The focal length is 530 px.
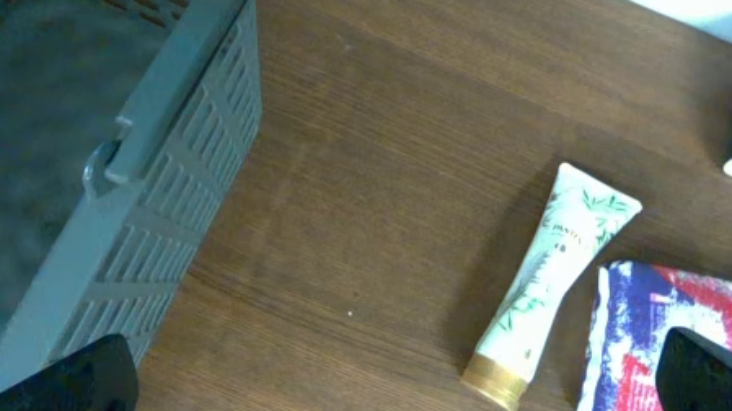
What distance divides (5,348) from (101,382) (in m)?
0.11

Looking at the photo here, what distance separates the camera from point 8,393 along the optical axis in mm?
78

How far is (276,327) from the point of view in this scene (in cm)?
45.1

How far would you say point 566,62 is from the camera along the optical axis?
0.50 meters

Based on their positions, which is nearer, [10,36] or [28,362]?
[28,362]

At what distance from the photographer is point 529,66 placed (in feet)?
1.65

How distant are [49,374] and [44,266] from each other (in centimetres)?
11.5

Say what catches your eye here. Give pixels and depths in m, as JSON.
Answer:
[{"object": "grey basket", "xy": [57, 92], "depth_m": 0.437}]

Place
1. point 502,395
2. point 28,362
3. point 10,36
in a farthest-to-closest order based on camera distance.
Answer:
point 10,36 > point 502,395 > point 28,362

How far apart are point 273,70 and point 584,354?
1.237ft

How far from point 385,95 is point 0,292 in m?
0.34

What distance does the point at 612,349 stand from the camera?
0.41m

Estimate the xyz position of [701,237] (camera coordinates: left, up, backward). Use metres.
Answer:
(-0.314, -0.030, -0.475)

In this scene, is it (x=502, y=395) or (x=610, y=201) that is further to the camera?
(x=610, y=201)

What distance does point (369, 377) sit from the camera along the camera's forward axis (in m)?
0.45

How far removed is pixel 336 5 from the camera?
0.51 meters

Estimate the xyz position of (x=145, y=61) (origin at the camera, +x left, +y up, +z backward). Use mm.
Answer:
(183, 121, -445)

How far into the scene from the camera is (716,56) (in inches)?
20.13
